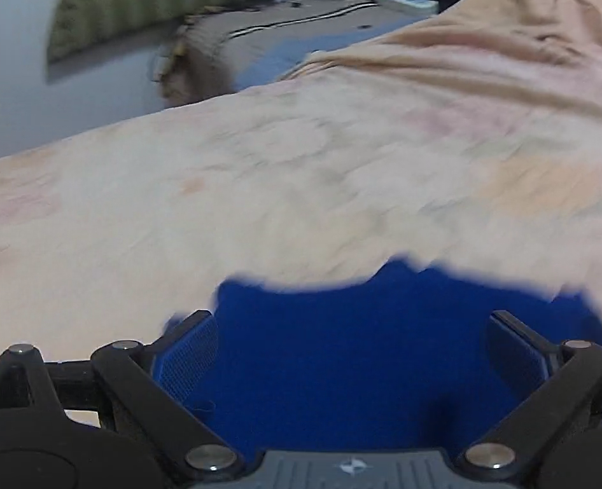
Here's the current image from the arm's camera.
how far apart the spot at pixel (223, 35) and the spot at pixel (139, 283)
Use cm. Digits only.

81.3

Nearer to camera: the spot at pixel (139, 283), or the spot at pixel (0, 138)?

spot at pixel (139, 283)

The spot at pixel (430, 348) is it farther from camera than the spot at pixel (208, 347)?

Yep.

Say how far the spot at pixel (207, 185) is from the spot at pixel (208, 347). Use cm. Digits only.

30.6

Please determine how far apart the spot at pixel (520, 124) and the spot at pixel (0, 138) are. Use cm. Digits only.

134.7

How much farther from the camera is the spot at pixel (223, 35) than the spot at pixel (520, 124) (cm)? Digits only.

55.9

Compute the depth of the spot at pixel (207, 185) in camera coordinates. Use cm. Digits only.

42.1

